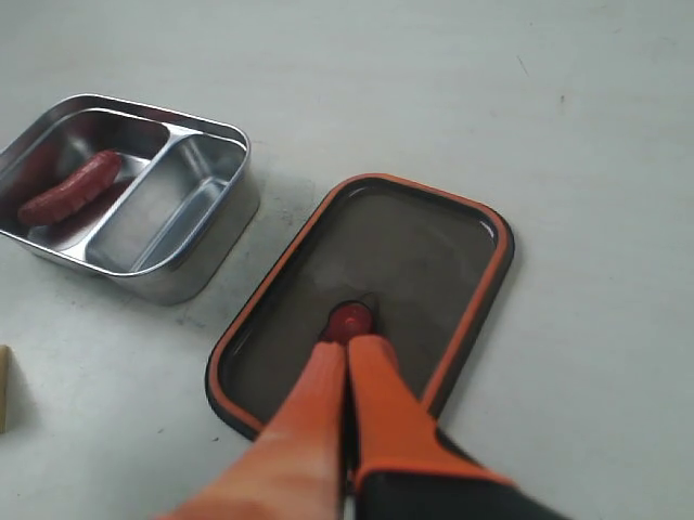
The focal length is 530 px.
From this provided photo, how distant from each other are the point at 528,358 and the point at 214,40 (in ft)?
1.635

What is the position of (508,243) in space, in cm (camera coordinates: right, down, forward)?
(11.6, 0.4, 38.1)

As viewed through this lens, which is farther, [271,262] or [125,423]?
[271,262]

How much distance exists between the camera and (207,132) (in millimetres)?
445

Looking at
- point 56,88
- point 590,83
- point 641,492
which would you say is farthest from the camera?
point 56,88

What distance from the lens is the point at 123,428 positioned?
0.358m

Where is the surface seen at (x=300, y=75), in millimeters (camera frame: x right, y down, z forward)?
(-46, -169, 559)

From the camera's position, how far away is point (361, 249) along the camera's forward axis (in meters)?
0.409

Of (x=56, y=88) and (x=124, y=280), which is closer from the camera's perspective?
(x=124, y=280)

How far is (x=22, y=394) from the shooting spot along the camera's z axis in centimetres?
38.7

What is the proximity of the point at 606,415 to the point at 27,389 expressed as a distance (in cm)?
38.8

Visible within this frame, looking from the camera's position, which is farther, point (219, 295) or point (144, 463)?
point (219, 295)

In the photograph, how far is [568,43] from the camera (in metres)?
0.517

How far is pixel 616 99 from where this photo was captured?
1.516ft

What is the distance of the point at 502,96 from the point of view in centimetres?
48.7

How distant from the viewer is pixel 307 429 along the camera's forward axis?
0.266 feet

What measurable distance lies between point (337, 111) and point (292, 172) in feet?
0.280

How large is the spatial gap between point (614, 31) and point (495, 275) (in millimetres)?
310

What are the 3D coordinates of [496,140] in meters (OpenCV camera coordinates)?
(0.128, -0.082, 0.456)

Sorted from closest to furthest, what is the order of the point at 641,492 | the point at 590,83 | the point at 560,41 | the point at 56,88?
1. the point at 641,492
2. the point at 590,83
3. the point at 560,41
4. the point at 56,88

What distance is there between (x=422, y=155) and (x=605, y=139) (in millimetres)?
147

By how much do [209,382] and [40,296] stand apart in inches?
7.38

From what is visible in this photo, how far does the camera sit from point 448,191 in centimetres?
43.2
